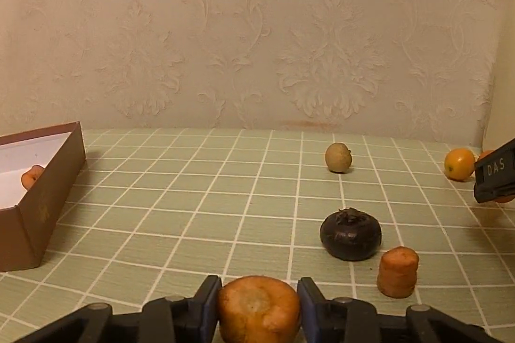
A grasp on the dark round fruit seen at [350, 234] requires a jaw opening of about 3.9cm.
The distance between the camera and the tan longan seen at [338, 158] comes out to 31.6cm.
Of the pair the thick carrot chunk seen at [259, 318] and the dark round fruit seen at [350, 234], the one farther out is the dark round fruit.
